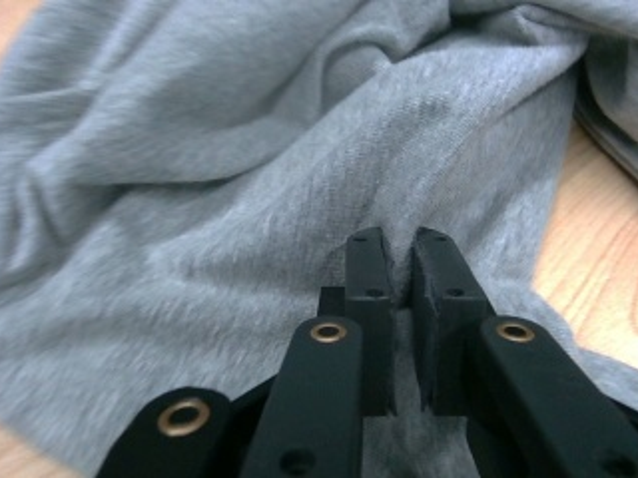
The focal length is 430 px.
### What's the additional depth of point x=256, y=140 compared with point x=417, y=453?
A) 0.03 meters
B) 0.05 meters
B)

### How far would I have to move to get from point x=242, y=108 to point x=256, y=140 in a straight line? Round it.
0.01 meters.

### Guess how far point x=377, y=281 is from the lens.
A) 0.08 meters
B) 0.05 meters
A)

### Looking at this photo, what's the depth of point x=208, y=196?
A) 0.42 meters
B) 0.07 meters
C) 0.13 meters
D) 0.23 meters
C)

### I'd like to know the distance between point x=208, y=196 and point x=254, y=267.
A) 0.02 meters
B) 0.03 meters
B)

### Point x=268, y=164 nearer to the lens than point x=254, y=267?
A) No
B) Yes
A)

### How far does the camera sit from point x=242, y=108?
A) 0.13 meters
B) 0.26 meters
A)

